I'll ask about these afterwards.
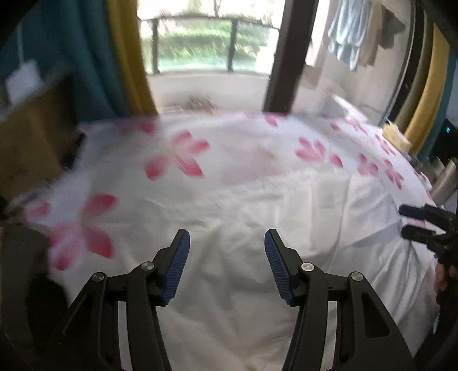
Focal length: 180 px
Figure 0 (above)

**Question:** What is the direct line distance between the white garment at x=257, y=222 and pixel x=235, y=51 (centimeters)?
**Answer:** 187.1 centimeters

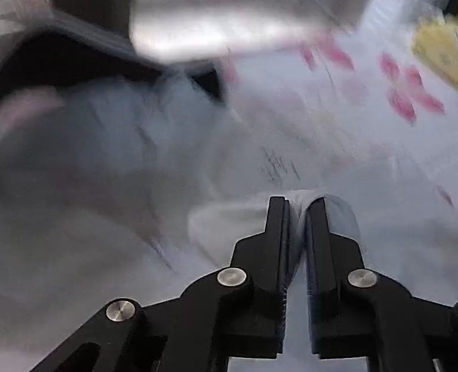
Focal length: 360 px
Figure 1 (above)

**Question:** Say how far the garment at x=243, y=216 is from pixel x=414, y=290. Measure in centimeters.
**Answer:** 16.8 centimeters

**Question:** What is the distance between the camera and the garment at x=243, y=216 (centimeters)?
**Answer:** 13.7 centimeters

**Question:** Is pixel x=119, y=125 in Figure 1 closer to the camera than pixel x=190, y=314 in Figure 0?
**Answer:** No

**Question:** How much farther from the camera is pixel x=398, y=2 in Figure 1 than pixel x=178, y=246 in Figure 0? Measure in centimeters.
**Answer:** 143.1 centimeters

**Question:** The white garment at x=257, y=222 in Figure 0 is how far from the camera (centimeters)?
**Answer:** 18.1 centimeters

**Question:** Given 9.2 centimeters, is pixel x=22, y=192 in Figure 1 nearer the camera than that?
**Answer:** No

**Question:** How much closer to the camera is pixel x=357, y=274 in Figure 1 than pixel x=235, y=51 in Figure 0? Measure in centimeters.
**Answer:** 132.5 centimeters

